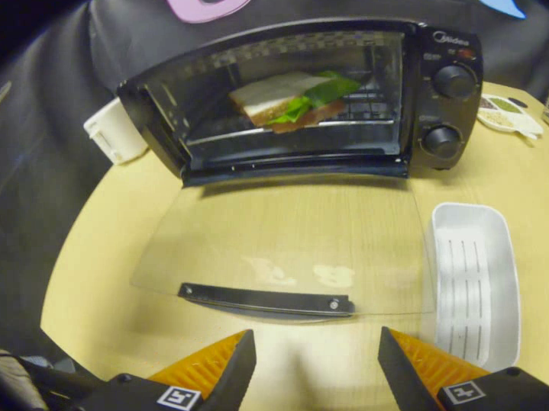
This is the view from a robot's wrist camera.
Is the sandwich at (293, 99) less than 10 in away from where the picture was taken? Yes
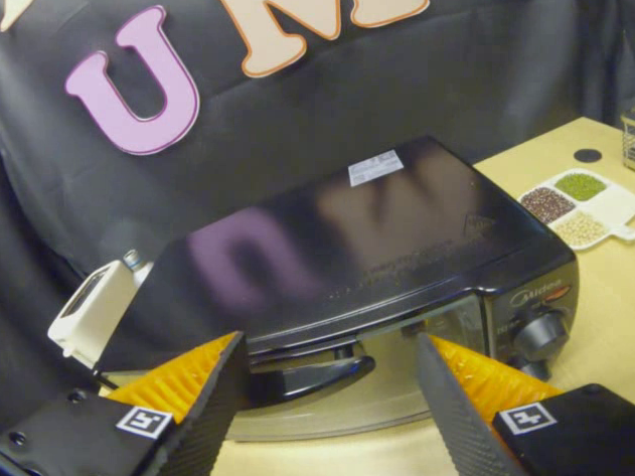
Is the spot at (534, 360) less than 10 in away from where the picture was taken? Yes
